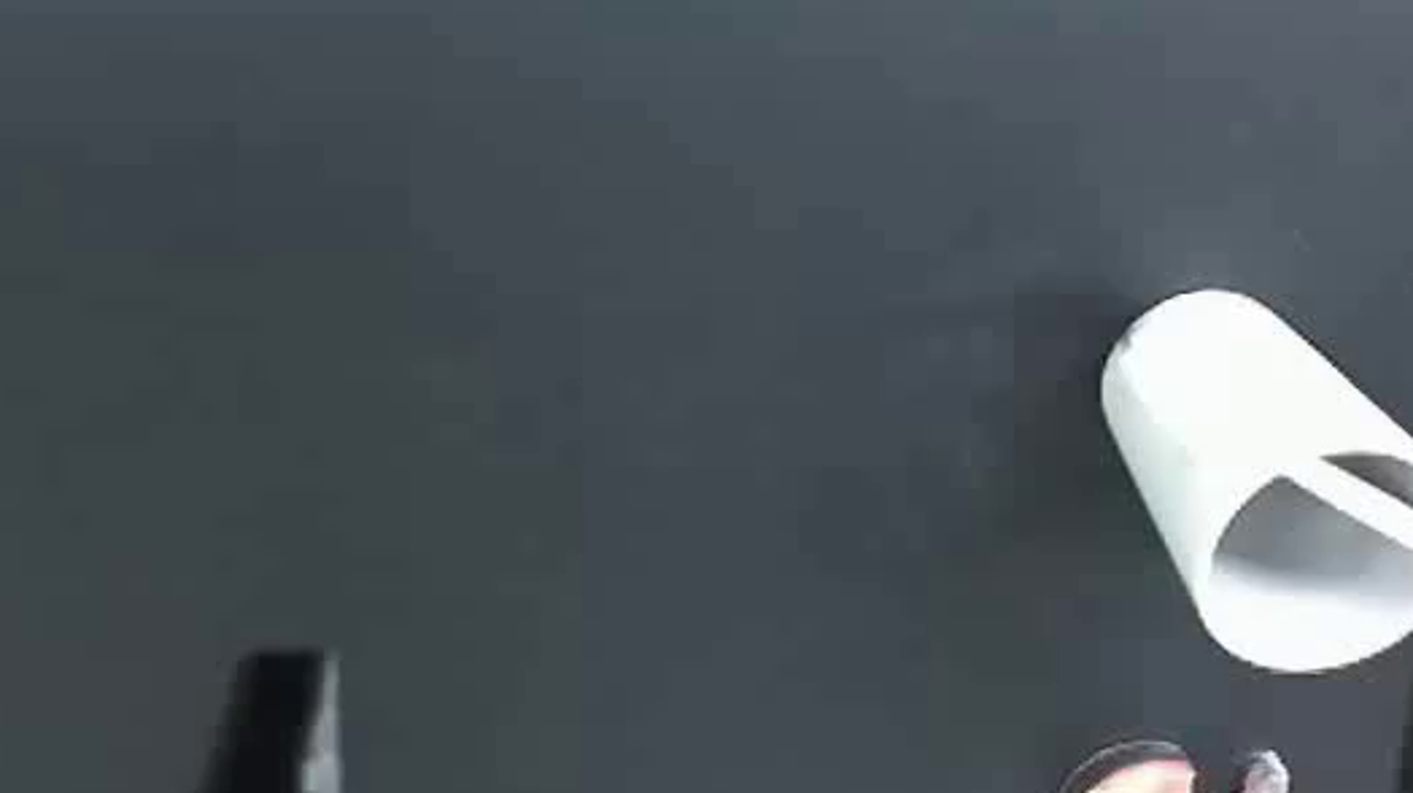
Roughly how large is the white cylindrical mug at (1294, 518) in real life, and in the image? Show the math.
Real span ≈ 13.9 cm
Opposite edges: (1119, 343), (1409, 633)
Span in pixels = √((1409 - 1119)² + (633 - 343)²) = 410 px
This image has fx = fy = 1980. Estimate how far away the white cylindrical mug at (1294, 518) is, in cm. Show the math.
Distance from the camera = focal length × real span / span in pixels = 1980 × 13.9 / 410 = 67.1 cm
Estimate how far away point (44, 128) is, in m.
0.672
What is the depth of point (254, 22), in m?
0.656
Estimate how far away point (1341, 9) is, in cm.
66.7
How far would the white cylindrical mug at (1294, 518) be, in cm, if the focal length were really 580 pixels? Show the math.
Distance from the camera = focal length × real span / span in pixels = 580 × 13.9 / 410 = 19.7 cm
